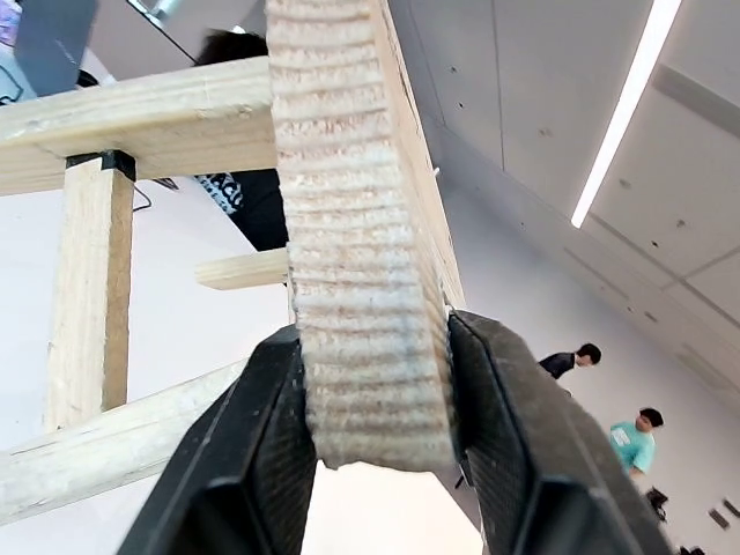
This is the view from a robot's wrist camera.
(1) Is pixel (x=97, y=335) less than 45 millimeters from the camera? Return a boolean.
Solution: false
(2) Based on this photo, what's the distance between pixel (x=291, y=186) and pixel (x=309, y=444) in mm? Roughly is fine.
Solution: around 53 millimeters
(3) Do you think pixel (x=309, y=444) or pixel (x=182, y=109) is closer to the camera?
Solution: pixel (x=309, y=444)
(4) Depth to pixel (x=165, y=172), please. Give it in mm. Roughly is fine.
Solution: around 134 millimeters
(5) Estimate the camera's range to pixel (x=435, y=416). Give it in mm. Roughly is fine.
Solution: around 63 millimeters
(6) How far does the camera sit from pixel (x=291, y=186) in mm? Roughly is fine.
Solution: around 74 millimeters
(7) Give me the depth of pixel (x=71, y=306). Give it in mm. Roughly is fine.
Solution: around 106 millimeters
